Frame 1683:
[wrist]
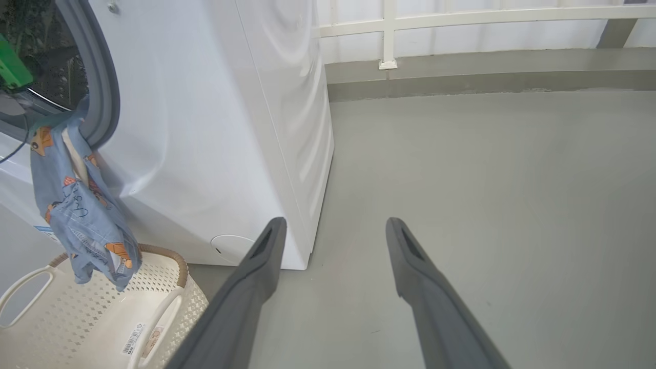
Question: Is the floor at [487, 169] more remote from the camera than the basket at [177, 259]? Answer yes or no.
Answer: Yes

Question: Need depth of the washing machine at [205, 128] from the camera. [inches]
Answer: 9.9 in

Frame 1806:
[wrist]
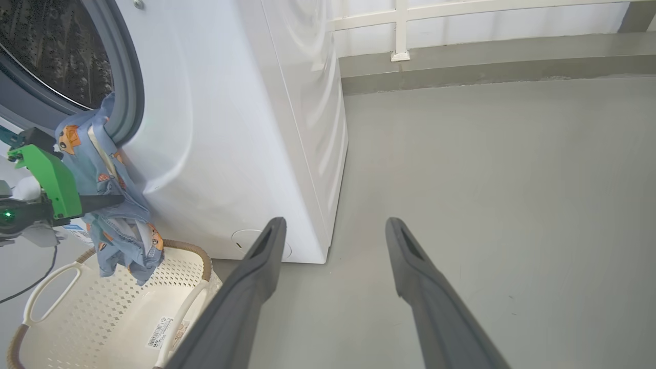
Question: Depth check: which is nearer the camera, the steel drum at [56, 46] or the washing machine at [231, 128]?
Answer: The washing machine

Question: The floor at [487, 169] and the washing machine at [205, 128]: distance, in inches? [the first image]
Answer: 24.0 in

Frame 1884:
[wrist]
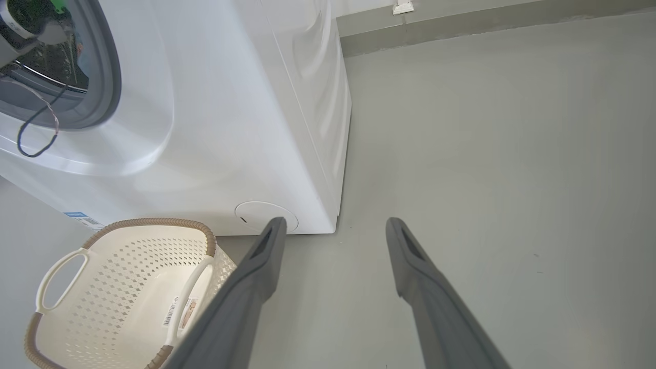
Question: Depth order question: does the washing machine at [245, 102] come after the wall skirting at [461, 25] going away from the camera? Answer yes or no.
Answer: No

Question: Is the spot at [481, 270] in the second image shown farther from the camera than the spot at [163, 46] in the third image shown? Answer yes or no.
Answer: Yes

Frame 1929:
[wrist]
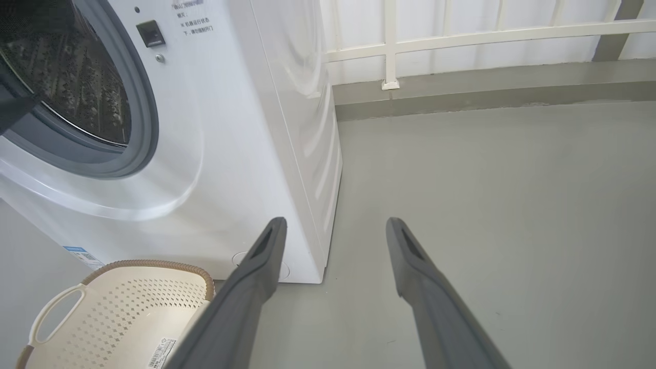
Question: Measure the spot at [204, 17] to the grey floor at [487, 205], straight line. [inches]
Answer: 24.3 in

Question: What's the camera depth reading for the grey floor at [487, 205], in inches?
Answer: 22.2 in

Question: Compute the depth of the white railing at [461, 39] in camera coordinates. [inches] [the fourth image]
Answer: 33.9 in

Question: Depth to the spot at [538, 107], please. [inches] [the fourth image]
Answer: 34.0 in

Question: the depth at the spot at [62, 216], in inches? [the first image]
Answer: 11.8 in

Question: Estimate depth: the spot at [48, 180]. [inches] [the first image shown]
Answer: 12.5 in

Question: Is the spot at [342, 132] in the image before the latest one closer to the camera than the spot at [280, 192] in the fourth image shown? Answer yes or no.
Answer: No

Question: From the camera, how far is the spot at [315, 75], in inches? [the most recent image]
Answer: 17.7 in

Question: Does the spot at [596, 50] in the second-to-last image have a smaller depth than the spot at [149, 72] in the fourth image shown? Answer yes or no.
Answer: No

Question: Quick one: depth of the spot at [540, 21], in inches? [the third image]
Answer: 28.9 in

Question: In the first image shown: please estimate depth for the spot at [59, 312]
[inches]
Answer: 15.4 in

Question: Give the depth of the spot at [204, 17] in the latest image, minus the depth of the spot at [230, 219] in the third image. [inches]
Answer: -8.9 in

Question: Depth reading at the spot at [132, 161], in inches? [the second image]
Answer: 13.5 in

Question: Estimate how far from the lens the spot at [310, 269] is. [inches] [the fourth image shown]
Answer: 17.0 in

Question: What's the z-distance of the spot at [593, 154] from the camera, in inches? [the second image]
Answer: 21.2 in

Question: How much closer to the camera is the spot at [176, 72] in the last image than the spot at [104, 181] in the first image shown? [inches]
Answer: 4.0 in

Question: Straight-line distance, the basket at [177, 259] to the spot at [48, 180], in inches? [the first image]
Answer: 7.7 in

